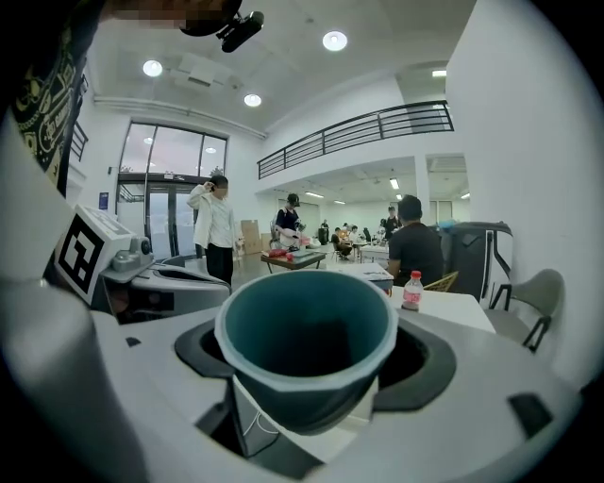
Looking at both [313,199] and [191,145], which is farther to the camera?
[313,199]

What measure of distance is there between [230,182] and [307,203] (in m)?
3.733

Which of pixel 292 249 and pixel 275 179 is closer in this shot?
pixel 292 249

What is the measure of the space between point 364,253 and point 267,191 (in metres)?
4.454

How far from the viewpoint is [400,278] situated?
0.906 m

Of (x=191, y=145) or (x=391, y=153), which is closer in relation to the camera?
(x=391, y=153)

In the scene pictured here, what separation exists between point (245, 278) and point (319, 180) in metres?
3.481

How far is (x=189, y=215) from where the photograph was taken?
12.706 feet

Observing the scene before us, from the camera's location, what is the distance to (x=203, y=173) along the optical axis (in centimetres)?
407.3

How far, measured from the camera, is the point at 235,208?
16.023 ft

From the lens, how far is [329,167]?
3.330 metres

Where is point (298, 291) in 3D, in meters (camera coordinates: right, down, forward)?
(-0.006, 0.038, 0.098)

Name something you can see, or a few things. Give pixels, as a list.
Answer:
- cup [307,344]

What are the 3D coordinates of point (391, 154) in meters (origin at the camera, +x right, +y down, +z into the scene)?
(1.683, -1.671, 2.367)

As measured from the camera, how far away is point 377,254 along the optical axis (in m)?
2.763

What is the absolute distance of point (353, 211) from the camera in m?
6.814

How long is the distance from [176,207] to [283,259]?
177.26 inches

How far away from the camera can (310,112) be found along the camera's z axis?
12.056ft
